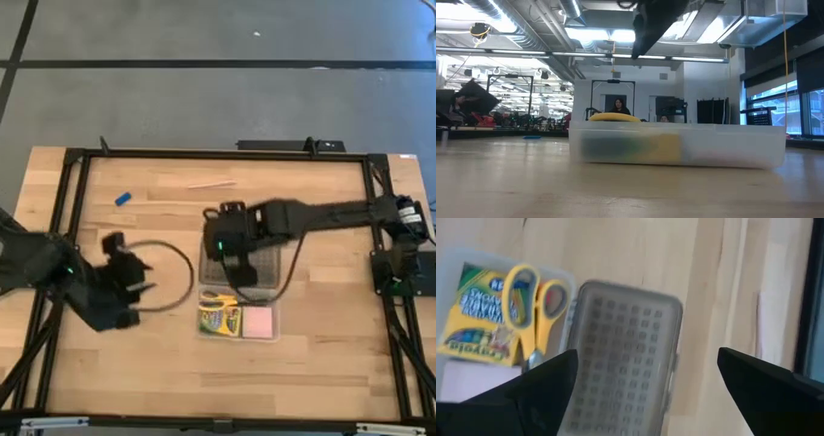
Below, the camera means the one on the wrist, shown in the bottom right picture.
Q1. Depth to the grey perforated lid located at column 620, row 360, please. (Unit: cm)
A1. 26.8 centimetres.

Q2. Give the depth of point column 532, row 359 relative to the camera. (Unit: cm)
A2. 21.3 centimetres.

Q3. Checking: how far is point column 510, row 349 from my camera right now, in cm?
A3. 20.6 centimetres.

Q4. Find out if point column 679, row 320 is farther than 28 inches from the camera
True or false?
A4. False.

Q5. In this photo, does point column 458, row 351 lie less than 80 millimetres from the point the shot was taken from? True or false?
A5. False.

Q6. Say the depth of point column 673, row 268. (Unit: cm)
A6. 29.6 centimetres.

